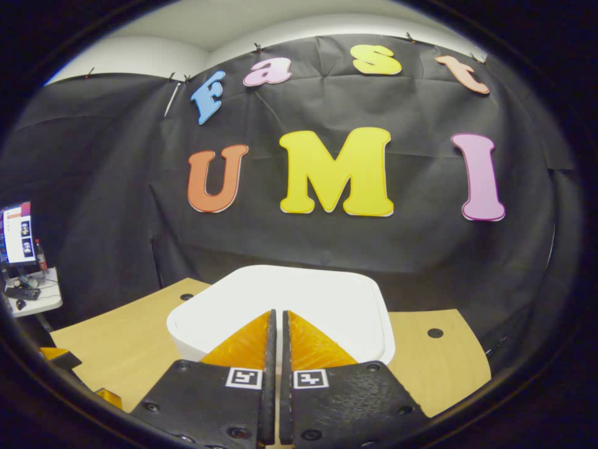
Taking depth into account, pixel (190, 135) and pixel (314, 217) are 29.6 inches apart.
Pixel (424, 320) appears at a camera distance of 18.5 inches.
From the look of it, pixel (257, 196) is 25.9 inches from the camera.
From the viewpoint of this photo, pixel (314, 217) is 23.5 inches away.
Between pixel (190, 135) and pixel (164, 317), the lens is nearest to pixel (164, 317).
Pixel (384, 245) sits 20.9 inches from the camera.
The distance from the camera to pixel (365, 178) comes out to 21.0 inches.
